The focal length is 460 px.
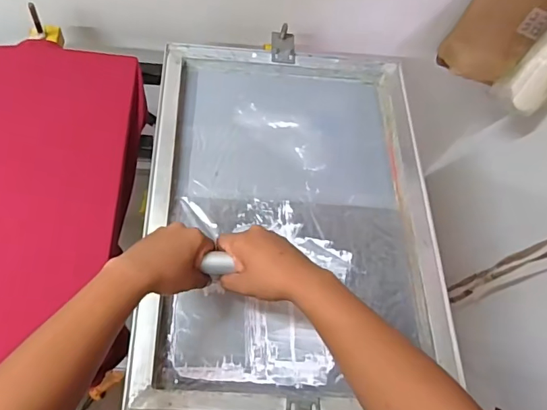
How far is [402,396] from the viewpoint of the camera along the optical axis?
416 mm

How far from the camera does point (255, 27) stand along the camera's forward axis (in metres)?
1.052

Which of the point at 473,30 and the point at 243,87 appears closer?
the point at 243,87

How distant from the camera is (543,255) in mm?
1081

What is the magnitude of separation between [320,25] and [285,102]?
0.950 feet

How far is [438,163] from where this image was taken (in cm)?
151.3

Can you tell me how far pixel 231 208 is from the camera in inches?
29.70

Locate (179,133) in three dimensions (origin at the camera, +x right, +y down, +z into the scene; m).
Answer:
(-0.169, -0.128, 0.803)

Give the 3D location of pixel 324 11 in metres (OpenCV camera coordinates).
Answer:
(0.107, -0.421, 1.025)

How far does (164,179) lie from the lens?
72.5 centimetres

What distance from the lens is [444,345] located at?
0.686m

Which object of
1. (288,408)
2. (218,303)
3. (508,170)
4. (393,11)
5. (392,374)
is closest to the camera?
(392,374)

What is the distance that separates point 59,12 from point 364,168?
0.747m

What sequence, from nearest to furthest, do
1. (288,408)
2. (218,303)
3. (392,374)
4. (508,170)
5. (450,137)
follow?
(392,374) < (288,408) < (218,303) < (508,170) < (450,137)

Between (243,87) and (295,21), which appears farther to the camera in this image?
(295,21)

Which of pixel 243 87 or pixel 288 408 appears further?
pixel 243 87

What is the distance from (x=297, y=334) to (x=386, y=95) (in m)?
0.493

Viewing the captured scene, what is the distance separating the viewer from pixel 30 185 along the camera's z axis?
0.779 metres

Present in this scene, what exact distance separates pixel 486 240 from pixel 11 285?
120.0 centimetres

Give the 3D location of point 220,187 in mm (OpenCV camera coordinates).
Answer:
(-92, -30, 770)

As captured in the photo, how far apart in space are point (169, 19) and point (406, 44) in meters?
0.553

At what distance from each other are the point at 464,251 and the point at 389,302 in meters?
0.818

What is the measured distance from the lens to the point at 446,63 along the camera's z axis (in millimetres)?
1088
